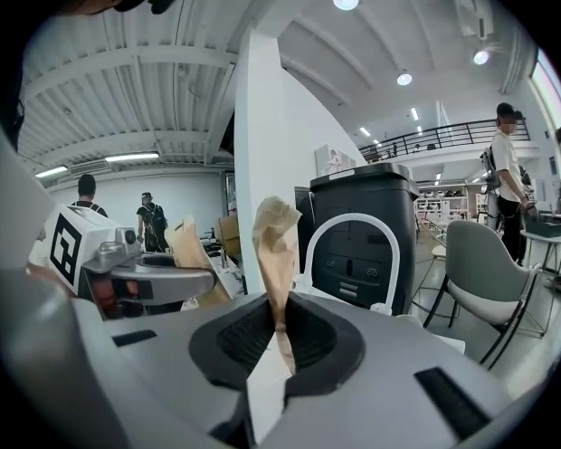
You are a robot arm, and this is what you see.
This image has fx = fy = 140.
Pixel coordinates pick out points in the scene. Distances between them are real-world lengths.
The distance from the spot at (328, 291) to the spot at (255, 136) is 0.906 m.
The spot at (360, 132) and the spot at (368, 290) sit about 7.077 m from each other.
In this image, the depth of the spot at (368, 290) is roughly 0.555 m.
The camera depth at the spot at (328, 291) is 0.740 m.
